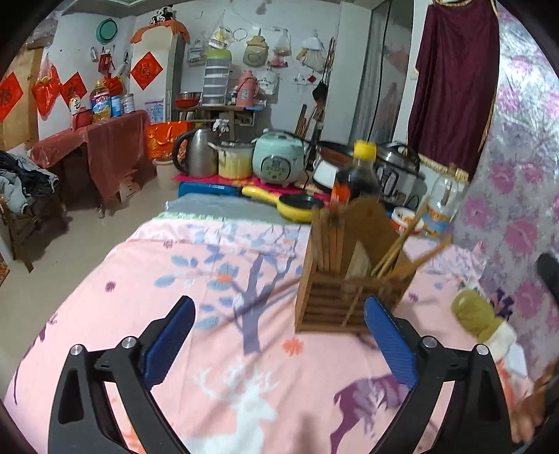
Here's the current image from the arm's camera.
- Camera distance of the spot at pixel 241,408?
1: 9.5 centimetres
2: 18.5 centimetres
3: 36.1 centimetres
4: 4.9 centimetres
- 2: 18.5 centimetres
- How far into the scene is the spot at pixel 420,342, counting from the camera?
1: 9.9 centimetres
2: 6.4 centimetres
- 2: 6.4 centimetres
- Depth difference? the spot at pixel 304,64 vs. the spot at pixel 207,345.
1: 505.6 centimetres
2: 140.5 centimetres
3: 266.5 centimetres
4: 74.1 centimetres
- 2: 140.5 centimetres
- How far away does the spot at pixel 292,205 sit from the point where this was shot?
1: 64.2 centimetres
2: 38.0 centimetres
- 1: 64.2 centimetres
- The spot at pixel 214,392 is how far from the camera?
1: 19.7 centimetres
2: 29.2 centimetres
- 1: 19.7 centimetres
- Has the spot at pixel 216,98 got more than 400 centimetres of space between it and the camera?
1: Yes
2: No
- 2: No
